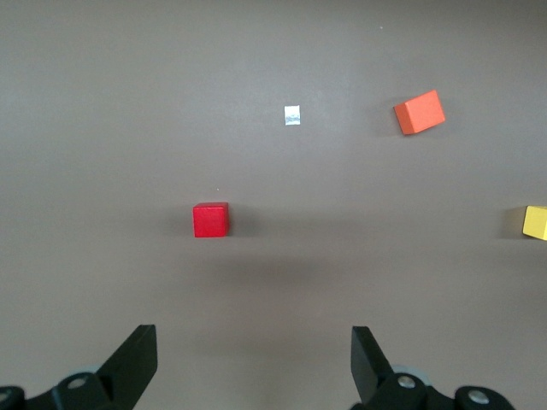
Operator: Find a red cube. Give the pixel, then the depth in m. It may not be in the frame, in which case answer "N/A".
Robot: column 211, row 219, 0.513 metres
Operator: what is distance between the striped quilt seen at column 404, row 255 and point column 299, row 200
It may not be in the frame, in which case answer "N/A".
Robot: N/A
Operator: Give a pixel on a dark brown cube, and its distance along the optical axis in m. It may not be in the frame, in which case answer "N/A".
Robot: N/A
